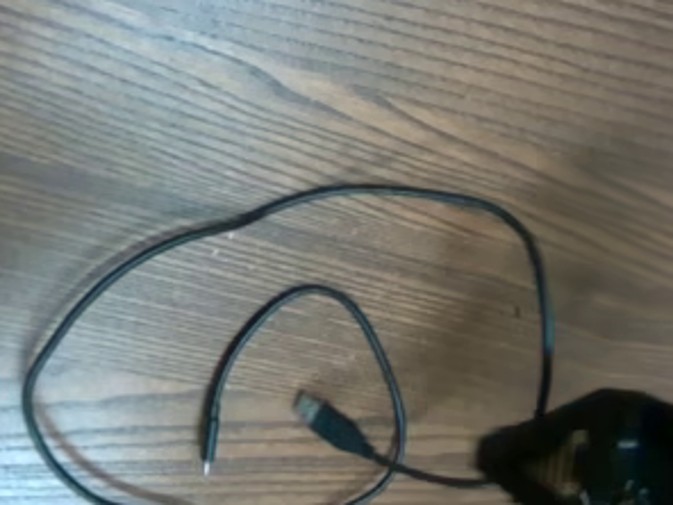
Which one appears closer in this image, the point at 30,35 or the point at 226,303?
the point at 30,35

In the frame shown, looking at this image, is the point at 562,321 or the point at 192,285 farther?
the point at 562,321

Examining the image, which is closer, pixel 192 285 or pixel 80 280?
pixel 80 280

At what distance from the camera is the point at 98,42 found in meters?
0.308

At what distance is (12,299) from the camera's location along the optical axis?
32.2 cm

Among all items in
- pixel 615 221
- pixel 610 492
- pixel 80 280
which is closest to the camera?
pixel 610 492

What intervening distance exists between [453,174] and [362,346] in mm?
102

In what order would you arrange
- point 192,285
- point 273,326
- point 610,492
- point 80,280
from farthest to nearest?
point 273,326, point 192,285, point 80,280, point 610,492

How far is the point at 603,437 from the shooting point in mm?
301

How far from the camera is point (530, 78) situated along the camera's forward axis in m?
0.396

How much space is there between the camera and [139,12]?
1.023 ft

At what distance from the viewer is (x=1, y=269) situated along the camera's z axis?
0.316m

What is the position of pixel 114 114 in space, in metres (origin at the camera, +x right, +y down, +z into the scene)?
(-0.098, -0.061, 0.319)

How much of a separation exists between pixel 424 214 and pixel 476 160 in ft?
0.128

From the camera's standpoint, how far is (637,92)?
1.391ft

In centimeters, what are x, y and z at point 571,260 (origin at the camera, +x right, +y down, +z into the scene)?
(13.2, 0.5, 43.8)

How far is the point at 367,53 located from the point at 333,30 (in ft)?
0.067

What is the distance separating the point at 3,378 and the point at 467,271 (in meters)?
0.246

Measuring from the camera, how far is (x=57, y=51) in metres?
0.303

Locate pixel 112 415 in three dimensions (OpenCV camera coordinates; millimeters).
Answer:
(-111, 81, 355)

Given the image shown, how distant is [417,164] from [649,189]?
0.150m

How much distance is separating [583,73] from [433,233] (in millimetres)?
115

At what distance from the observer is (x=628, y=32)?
1.349ft
